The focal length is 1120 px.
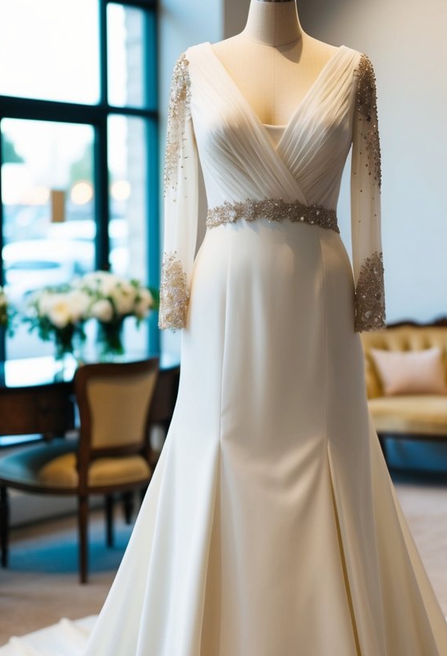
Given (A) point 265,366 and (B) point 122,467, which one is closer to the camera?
(A) point 265,366

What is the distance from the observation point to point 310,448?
277 cm

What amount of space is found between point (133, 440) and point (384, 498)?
6.75 ft

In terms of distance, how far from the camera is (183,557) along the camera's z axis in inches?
110

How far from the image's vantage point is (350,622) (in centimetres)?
268

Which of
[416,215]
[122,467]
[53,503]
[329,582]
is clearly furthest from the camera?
[416,215]

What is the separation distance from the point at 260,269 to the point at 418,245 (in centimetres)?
466

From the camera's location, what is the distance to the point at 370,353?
708 centimetres

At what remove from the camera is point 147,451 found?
4.95 metres

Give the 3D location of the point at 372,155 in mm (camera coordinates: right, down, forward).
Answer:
(391, -454, 2950)

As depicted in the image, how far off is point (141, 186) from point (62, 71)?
96 cm

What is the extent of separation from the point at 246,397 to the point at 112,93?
4.23 metres

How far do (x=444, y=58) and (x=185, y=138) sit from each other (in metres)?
4.59

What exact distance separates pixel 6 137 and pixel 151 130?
130 cm

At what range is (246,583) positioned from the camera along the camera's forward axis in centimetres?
271

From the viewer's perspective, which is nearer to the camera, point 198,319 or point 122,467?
point 198,319

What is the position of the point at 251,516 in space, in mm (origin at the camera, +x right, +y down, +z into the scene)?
(68, 461, 2738)

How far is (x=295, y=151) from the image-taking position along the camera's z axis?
9.04ft

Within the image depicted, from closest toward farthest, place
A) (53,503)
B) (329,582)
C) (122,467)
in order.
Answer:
(329,582) < (122,467) < (53,503)

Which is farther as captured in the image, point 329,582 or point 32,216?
point 32,216

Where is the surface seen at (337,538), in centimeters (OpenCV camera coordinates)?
(28, 52, 274)

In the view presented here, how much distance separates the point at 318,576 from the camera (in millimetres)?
2699

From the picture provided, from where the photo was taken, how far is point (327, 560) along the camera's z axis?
269 cm
